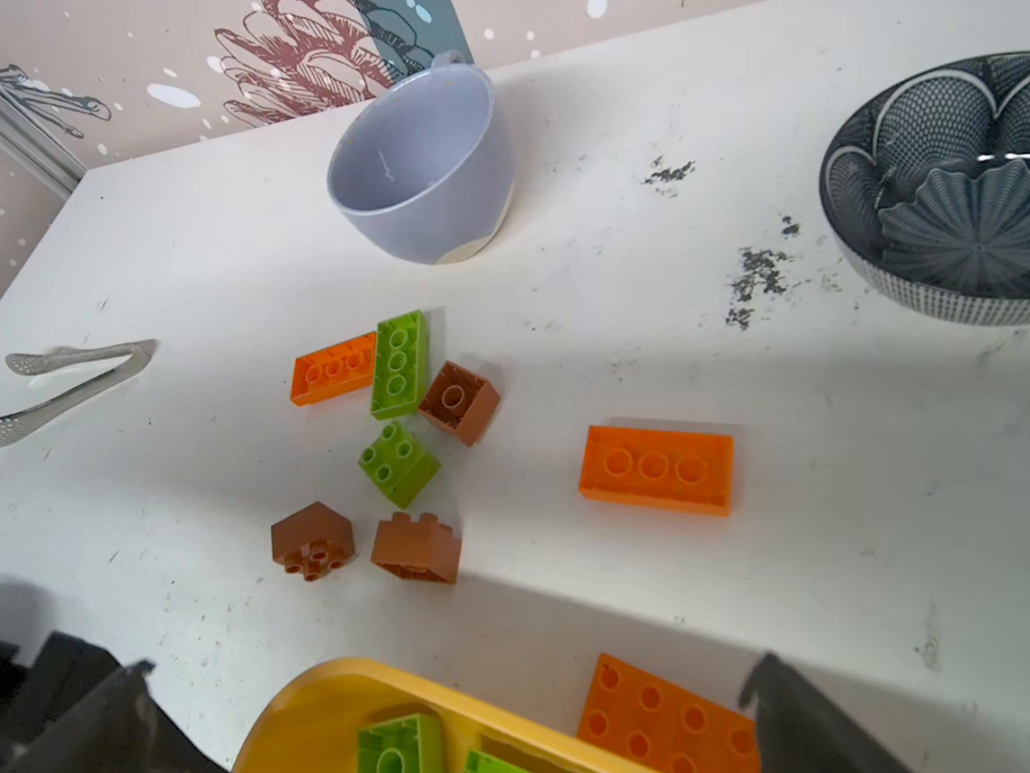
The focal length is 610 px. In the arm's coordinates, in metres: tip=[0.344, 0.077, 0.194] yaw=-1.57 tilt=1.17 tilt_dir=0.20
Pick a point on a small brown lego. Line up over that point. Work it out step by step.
Small brown lego: pixel (418, 547)
Where the gripper would land: (620, 765)
Gap right in the image ≈ -0.087 m
Gap up in the image ≈ 0.086 m
Image right, in the arm's axes = (cos(yaw), sin(yaw)) = (cos(-1.57), sin(-1.57)) = (0.001, -1.000)
Image up, in the arm's axes = (-sin(yaw), cos(yaw)) = (1.000, 0.001)
Move = gap right × image right + gap up × image up = -0.087 × (0.001, -1.000) + 0.086 × (1.000, 0.001) = (0.086, 0.087) m
Target = tip + move = (0.344, 0.077) + (0.086, 0.087) = (0.430, 0.164) m
Length of the move = √(0.086² + 0.087²) = 0.122 m
Lined up before moving (within 0.02 m)? 0.122 ≥ 0.02, so no
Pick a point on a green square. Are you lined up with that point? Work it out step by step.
Green square: pixel (400, 765)
Where the gripper would land: (620, 765)
Gap right in the image ≈ -0.101 m
Gap up in the image ≈ 0.008 m
Image right, in the arm's axes = (cos(yaw), sin(yaw)) = (cos(-1.57), sin(-1.57)) = (0.001, -1.000)
Image up, in the arm's axes = (-sin(yaw), cos(yaw)) = (1.000, 0.001)
Move = gap right × image right + gap up × image up = -0.101 × (0.001, -1.000) + 0.008 × (1.000, 0.001) = (0.008, 0.101) m
Target = tip + move = (0.344, 0.077) + (0.008, 0.101) = (0.352, 0.178) m
Length of the move = √(0.008² + 0.101²) = 0.101 m
Lined up (within 0.02 m)? 0.101 ≥ 0.02, so no
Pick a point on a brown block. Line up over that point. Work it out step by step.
Brown block: pixel (461, 400)
Where the gripper would land: (620, 765)
Gap right in the image ≈ -0.067 m
Gap up in the image ≈ 0.159 m
Image right, in the arm's axes = (cos(yaw), sin(yaw)) = (cos(-1.57), sin(-1.57)) = (0.001, -1.000)
Image up, in the arm's axes = (-sin(yaw), cos(yaw)) = (1.000, 0.001)
Move = gap right × image right + gap up × image up = -0.067 × (0.001, -1.000) + 0.159 × (1.000, 0.001) = (0.159, 0.067) m
Target = tip + move = (0.344, 0.077) + (0.159, 0.067) = (0.503, 0.144) m
Length of the move = √(0.159² + 0.067²) = 0.173 m
Lined up before moving (within 0.02 m)? 0.173 ≥ 0.02, so no
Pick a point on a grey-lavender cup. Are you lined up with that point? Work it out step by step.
Grey-lavender cup: pixel (443, 135)
Where the gripper would land: (620, 765)
Gap right in the image ≈ -0.065 m
Gap up in the image ≈ 0.349 m
Image right, in the arm's axes = (cos(yaw), sin(yaw)) = (cos(-1.57), sin(-1.57)) = (0.001, -1.000)
Image up, in the arm's axes = (-sin(yaw), cos(yaw)) = (1.000, 0.001)
Move = gap right × image right + gap up × image up = -0.065 × (0.001, -1.000) + 0.349 × (1.000, 0.001) = (0.349, 0.065) m
Target = tip + move = (0.344, 0.077) + (0.349, 0.065) = (0.693, 0.142) m
Length of the move = √(0.349² + 0.065²) = 0.355 m
Lined up (within 0.02 m)? 0.355 ≥ 0.02, so no
